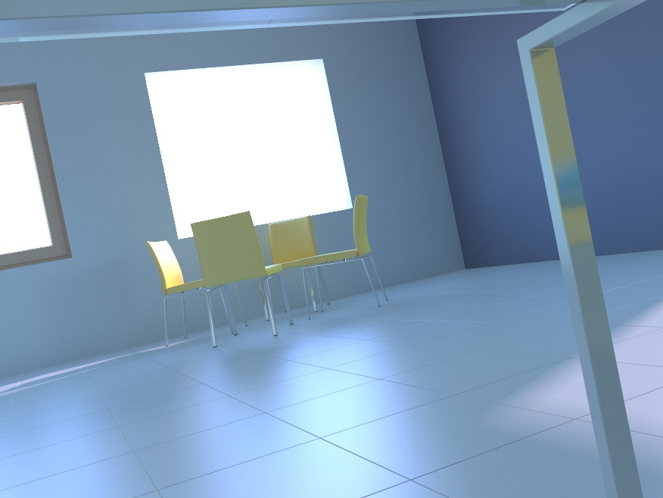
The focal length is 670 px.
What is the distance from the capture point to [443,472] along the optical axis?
3.56 ft

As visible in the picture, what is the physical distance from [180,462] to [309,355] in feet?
4.04

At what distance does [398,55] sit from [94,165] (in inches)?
109

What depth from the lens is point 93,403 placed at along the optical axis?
8.37ft

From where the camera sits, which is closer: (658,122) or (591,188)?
(658,122)

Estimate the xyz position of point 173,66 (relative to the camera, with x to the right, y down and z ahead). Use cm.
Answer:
(-120, -139, 512)

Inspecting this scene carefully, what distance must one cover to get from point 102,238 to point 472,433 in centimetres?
405

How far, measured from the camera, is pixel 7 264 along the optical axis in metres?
4.60

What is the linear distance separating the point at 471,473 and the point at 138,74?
4.59 meters

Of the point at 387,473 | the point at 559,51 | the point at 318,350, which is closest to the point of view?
the point at 387,473

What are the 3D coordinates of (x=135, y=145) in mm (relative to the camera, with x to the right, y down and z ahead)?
(-1446, -765, 4956)

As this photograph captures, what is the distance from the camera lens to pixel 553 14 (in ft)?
15.0

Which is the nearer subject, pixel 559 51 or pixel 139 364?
pixel 139 364

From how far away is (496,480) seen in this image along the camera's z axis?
101 centimetres

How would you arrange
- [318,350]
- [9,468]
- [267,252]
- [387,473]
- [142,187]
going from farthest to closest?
1. [267,252]
2. [142,187]
3. [318,350]
4. [9,468]
5. [387,473]

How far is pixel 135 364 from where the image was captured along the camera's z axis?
12.0 ft

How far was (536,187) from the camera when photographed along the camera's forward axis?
16.4ft

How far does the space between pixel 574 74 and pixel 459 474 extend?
13.1 ft

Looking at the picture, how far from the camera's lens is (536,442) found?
1.14 metres

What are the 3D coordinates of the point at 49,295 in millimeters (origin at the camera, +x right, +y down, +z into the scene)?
(-1961, 327, 4635)

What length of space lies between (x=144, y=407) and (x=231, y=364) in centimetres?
64

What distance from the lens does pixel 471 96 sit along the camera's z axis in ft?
18.1

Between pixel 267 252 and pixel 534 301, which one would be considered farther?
pixel 267 252
